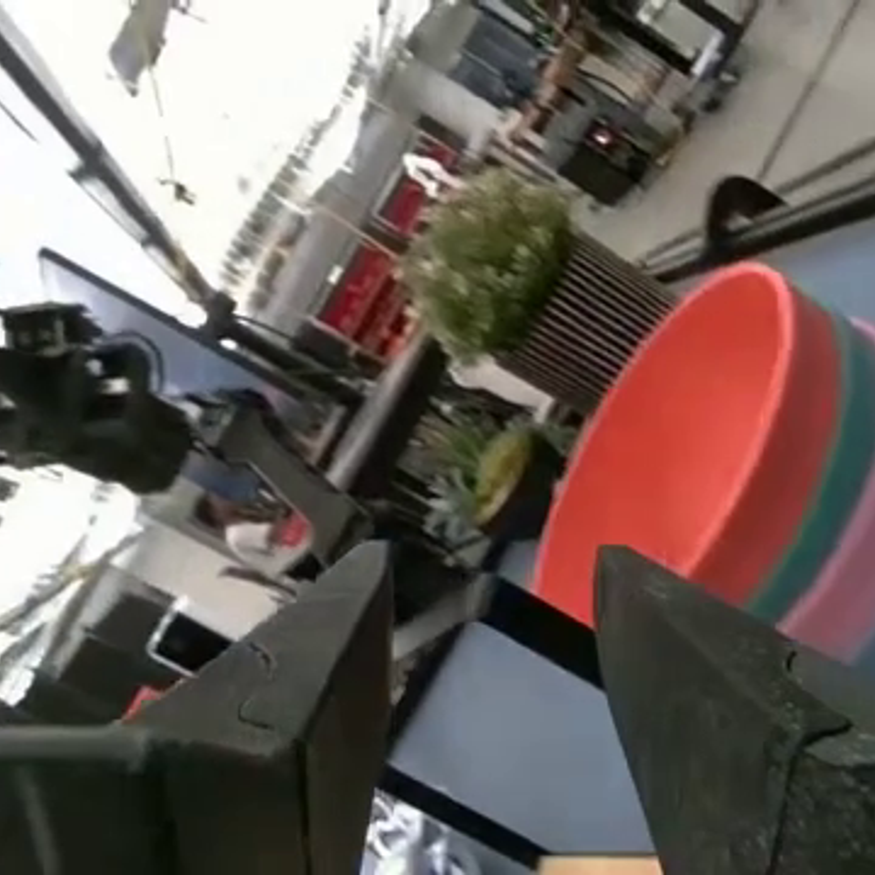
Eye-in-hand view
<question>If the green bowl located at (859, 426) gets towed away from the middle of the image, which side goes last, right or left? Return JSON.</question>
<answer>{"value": "left"}</answer>
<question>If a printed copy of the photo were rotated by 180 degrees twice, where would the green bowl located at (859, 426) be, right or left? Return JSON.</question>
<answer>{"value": "right"}</answer>
